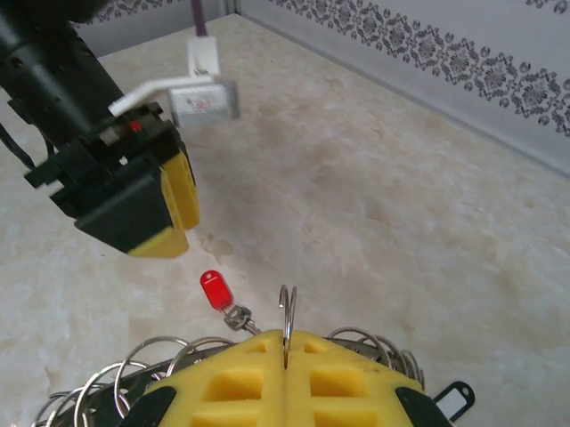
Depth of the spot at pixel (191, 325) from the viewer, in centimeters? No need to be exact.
34 centimeters
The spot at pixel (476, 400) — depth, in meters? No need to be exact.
0.30 meters
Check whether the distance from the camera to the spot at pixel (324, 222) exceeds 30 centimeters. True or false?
true
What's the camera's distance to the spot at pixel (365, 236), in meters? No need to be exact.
0.42 meters
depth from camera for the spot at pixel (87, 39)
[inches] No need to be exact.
27 inches
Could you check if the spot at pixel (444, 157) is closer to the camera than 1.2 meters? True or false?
true
